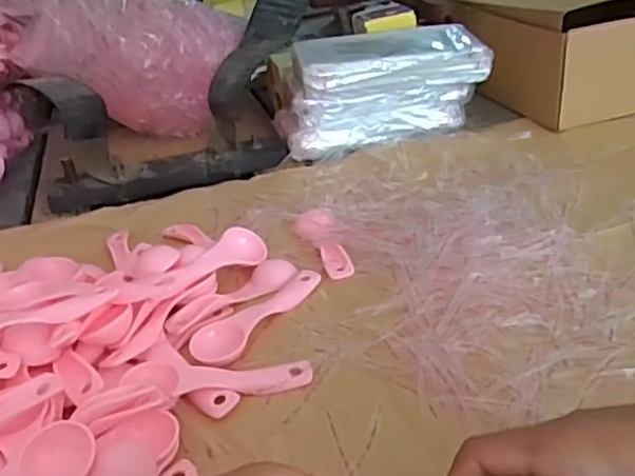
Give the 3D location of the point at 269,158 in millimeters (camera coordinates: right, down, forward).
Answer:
(-51, -84, 671)

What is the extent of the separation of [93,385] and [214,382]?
0.225 ft

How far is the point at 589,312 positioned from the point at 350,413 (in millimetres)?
168

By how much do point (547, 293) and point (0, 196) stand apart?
544 millimetres

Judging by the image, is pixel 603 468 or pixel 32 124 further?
pixel 32 124

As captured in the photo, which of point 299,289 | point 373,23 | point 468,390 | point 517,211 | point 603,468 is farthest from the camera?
point 373,23

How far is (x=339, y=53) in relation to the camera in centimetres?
64.4

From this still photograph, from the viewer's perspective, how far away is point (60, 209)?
621mm

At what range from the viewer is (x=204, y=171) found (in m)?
0.653

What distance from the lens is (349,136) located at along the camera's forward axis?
0.676 metres

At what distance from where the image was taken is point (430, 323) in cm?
40.1

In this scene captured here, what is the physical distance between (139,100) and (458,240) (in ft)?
1.321

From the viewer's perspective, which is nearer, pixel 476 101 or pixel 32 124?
pixel 476 101

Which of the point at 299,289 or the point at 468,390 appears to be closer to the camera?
the point at 468,390

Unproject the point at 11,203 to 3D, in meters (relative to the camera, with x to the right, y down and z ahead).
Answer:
(-0.316, -0.035, 0.658)

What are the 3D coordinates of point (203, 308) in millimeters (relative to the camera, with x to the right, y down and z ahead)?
(-79, 48, 440)

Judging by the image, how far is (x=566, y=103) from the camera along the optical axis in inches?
25.58

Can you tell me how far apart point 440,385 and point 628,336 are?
0.122 metres

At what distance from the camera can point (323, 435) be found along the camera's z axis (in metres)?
0.347

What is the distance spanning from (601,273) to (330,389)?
205 mm

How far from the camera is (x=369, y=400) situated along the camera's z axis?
0.362 meters

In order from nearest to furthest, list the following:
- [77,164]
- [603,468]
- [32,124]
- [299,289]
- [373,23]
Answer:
[603,468], [299,289], [77,164], [373,23], [32,124]

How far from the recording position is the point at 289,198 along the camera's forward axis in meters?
0.598
